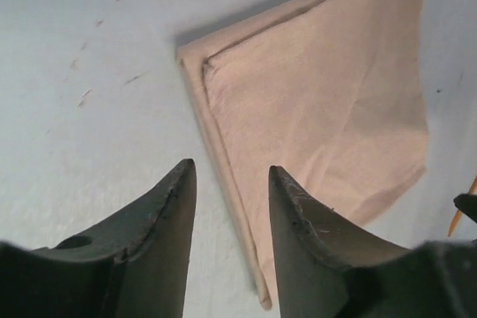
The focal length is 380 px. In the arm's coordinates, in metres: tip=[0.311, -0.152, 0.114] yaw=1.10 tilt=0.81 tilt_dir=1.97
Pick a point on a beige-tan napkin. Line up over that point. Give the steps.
Beige-tan napkin: pixel (301, 77)
Going straight down, the gripper lands at: (133, 115)
Gap right in the image ≈ 0.139 m
Gap up in the image ≈ 0.010 m
Image right, in the arm's axes = (cos(yaw), sin(yaw)) = (cos(1.10), sin(1.10)) = (0.454, 0.891)
Image up, in the arm's axes = (-sin(yaw), cos(yaw)) = (-0.891, 0.454)
Move = gap right × image right + gap up × image up = 0.139 × (0.454, 0.891) + 0.010 × (-0.891, 0.454) = (0.054, 0.128) m
New position = tip + move = (0.311, -0.152) + (0.054, 0.128) = (0.365, -0.024) m
Length of the move = √(0.054² + 0.128²) = 0.139 m
Already lined up (within 0.02 m)? 0.139 ≥ 0.02, so no
